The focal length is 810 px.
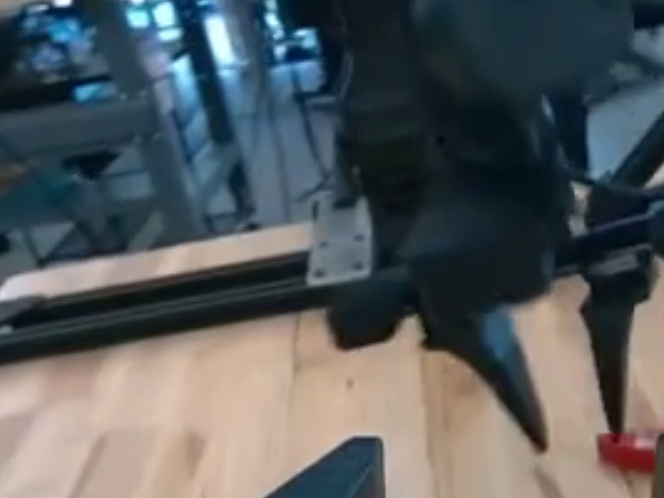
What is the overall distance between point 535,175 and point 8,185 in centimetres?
232.8

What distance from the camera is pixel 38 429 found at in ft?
1.927

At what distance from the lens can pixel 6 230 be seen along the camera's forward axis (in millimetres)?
2407

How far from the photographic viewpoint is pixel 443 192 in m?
0.318

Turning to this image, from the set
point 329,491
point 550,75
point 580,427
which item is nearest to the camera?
point 329,491

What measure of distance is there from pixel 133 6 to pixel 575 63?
198.4 cm

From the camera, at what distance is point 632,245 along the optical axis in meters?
0.320

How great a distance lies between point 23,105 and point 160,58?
1.406 feet

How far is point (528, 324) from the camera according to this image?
0.558 m

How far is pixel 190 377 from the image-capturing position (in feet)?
1.977

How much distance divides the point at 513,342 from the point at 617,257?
73mm

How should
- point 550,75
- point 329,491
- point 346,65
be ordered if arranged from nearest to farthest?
point 329,491 → point 550,75 → point 346,65

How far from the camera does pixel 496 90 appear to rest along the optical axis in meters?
0.257

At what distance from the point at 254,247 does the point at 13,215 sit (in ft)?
6.015

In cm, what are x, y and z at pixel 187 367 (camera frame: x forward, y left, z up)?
(61.5, 10.4, -8.8)

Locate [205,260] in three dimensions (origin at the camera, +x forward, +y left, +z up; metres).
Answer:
(0.778, 0.113, -0.012)

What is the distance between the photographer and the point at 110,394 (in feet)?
1.991

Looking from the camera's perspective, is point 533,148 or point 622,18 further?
point 533,148

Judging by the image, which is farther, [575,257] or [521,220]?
[575,257]

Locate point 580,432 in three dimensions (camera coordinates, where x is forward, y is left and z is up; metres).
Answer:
(0.441, -0.143, -0.104)

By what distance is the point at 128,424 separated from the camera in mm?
563

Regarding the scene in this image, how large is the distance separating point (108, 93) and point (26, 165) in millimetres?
357

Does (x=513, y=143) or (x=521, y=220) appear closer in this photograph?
(x=521, y=220)
